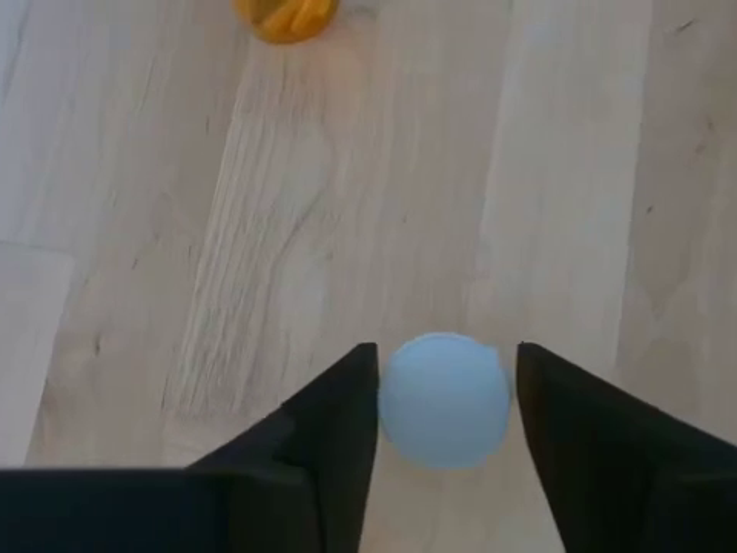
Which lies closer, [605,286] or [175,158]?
[605,286]

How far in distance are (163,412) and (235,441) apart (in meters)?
0.116

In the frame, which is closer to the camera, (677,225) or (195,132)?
(677,225)

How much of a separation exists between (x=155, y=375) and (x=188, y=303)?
0.026 m

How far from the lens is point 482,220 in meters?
0.158

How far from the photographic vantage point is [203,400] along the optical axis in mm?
167

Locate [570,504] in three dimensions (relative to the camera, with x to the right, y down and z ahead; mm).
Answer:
(33, 37, 78)

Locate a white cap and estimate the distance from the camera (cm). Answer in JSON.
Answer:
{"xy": [444, 401], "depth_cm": 9.3}

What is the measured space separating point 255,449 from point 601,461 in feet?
0.155

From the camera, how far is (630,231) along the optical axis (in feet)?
0.487

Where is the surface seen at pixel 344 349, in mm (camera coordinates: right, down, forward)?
(-7, 23, 160)

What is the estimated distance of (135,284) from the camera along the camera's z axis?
178 millimetres

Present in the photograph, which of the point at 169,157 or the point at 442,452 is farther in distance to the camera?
the point at 169,157

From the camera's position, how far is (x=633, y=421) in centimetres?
6.6

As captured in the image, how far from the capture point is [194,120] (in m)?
0.184

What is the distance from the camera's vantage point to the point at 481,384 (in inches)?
3.62

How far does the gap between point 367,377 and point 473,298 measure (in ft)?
0.238

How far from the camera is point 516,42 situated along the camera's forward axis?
16.5cm
